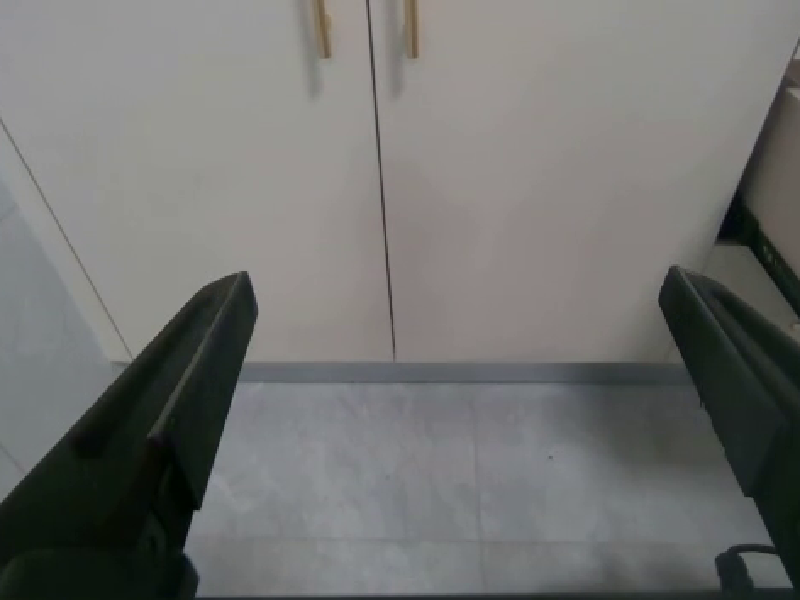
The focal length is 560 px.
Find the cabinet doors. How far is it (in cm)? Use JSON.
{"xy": [387, 151], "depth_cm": 60.9}
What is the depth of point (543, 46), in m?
0.533
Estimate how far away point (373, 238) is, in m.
0.689
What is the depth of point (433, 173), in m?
0.627
